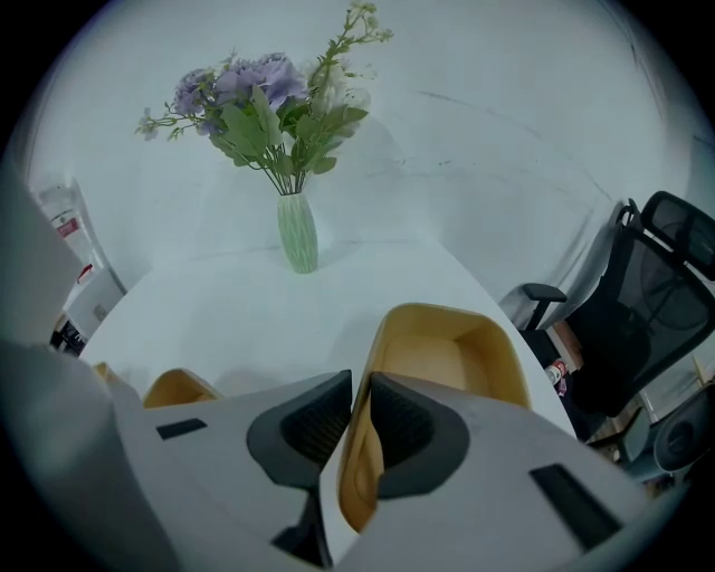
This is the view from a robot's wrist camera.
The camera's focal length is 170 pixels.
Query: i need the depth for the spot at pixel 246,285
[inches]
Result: Approximately 10.4 inches.
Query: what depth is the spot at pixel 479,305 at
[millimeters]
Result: The spot at pixel 479,305 sits about 219 millimeters away.
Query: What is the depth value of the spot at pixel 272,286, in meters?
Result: That's 0.261 meters.
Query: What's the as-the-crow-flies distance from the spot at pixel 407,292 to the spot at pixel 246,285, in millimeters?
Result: Roughly 273 millimeters in a straight line.
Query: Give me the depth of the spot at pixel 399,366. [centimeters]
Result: 15.3 centimeters or so.
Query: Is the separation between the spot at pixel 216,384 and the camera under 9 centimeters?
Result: no
